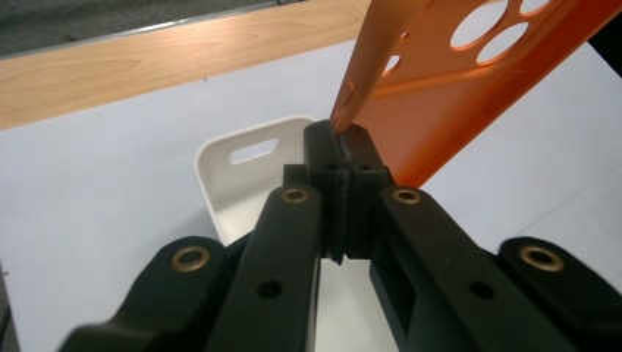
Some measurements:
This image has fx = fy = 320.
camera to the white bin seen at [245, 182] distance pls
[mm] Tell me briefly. About 284 mm.
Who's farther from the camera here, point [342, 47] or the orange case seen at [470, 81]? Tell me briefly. Looks like point [342, 47].
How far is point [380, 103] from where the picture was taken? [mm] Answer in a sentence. It's roughly 122 mm from the lens.
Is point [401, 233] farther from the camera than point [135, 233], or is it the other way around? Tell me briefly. Point [135, 233], I'd say.
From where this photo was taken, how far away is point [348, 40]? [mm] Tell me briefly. Maybe 433 mm.
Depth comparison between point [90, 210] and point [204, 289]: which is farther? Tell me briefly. point [90, 210]
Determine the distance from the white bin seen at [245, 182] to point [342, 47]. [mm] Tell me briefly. About 225 mm, straight-line.
